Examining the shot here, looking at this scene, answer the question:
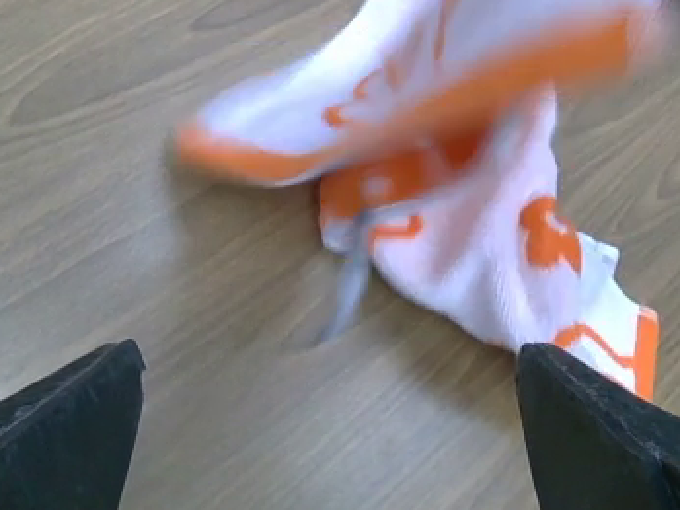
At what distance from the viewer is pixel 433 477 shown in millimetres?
360

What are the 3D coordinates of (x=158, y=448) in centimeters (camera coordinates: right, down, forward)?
(-7.4, 8.0, 31.3)

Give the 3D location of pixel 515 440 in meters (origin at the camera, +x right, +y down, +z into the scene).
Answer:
(0.089, 0.095, 0.383)

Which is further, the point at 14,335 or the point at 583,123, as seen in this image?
the point at 583,123

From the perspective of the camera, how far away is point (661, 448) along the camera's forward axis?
8.9 centimetres

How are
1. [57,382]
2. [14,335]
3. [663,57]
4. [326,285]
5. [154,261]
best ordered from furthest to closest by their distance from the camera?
1. [663,57]
2. [326,285]
3. [154,261]
4. [14,335]
5. [57,382]

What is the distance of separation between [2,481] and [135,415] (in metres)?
0.05

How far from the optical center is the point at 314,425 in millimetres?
342

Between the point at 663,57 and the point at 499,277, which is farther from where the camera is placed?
the point at 663,57

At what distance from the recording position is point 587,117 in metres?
0.45

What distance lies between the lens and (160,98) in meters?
0.35

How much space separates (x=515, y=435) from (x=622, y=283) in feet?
0.38

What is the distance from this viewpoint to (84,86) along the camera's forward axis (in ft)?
1.10

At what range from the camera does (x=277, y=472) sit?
331 millimetres

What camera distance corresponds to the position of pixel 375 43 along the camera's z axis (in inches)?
14.72

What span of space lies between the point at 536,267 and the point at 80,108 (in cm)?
21.5

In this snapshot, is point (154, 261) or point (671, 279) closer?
point (154, 261)

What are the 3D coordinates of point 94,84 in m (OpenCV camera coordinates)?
(-0.107, -0.074, 0.337)

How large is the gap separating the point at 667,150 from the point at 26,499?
45.8cm

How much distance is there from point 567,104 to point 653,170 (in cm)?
7.1

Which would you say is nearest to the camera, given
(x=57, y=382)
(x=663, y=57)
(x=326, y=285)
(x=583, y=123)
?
(x=57, y=382)

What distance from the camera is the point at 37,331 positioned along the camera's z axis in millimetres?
305

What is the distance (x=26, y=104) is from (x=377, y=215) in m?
0.16
